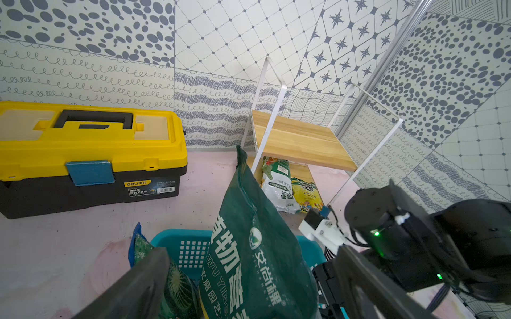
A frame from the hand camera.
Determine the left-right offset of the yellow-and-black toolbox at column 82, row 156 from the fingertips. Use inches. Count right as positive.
-12.5

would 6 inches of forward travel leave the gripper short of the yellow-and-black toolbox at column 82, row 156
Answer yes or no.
yes

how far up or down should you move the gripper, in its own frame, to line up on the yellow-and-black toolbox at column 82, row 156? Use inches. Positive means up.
-2.6

